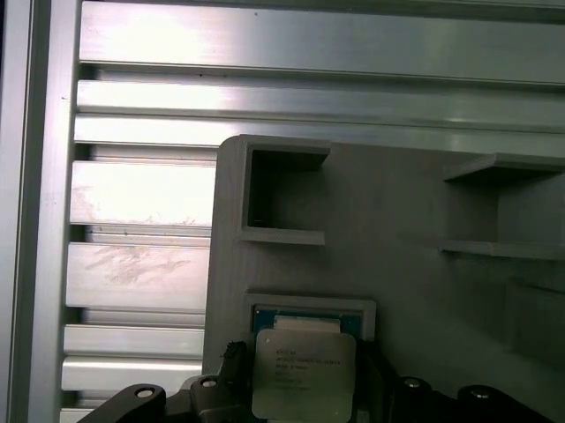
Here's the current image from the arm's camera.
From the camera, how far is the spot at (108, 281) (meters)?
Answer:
0.168 m from the camera.
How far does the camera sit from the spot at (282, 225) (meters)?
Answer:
0.164 m or so.
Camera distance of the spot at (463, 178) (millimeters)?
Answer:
155 mm or so.
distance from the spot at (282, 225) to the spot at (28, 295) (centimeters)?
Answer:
The distance is about 12.7 cm.
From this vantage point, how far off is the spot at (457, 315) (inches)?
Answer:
Depth: 6.5 in.
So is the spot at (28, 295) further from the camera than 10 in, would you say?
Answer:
No.
